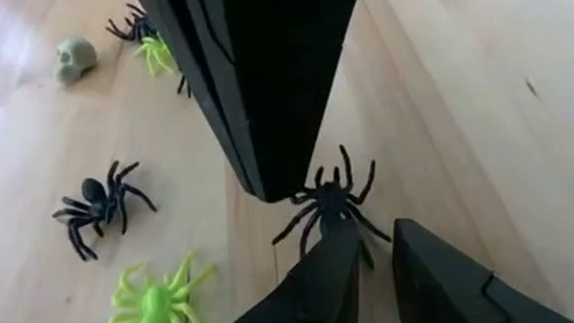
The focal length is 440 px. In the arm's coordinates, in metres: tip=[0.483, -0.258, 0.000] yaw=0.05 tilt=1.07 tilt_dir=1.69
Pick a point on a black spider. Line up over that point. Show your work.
Black spider: at (92, 213)
Going straight down, the gripper lands at: (378, 245)
Offset right in the picture ~ -0.082 m
Offset up in the picture ~ 0.015 m
Picture right, in the arm's axes = (cos(yaw), sin(yaw)) = (cos(0.05), sin(0.05)) = (0.999, 0.050)
Picture up, in the arm's axes = (-sin(yaw), cos(yaw)) = (-0.050, 0.999)
Move = offset right * picture right + offset up * picture up = -0.082 * (0.999, 0.050) + 0.015 * (-0.050, 0.999) = (-0.083, 0.011) m
Target = tip + move = (0.483, -0.258) + (-0.083, 0.011) = (0.400, -0.247) m
Distance to move = sqrt((-0.083)**2 + 0.011**2) = 0.084 m
Lined up already (within 0.02 m)? 0.084 >= 0.02, so no
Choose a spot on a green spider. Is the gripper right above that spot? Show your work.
Green spider: at (156, 307)
Going straight down, the gripper lands at: (378, 245)
Offset right in the picture ~ -0.053 m
Offset up in the picture ~ -0.015 m
Picture right, in the arm's axes = (cos(yaw), sin(yaw)) = (cos(0.05), sin(0.05)) = (0.999, 0.050)
Picture up, in the arm's axes = (-sin(yaw), cos(yaw)) = (-0.050, 0.999)
Move = offset right * picture right + offset up * picture up = -0.053 * (0.999, 0.050) + (-0.015) * (-0.050, 0.999) = (-0.052, -0.018) m
Target = tip + move = (0.483, -0.258) + (-0.052, -0.018) = (0.431, -0.276) m
Distance to move = sqrt((-0.052)**2 + (-0.018)**2) = 0.055 m
Lined up (within 0.02 m)? 0.055 >= 0.02, so no
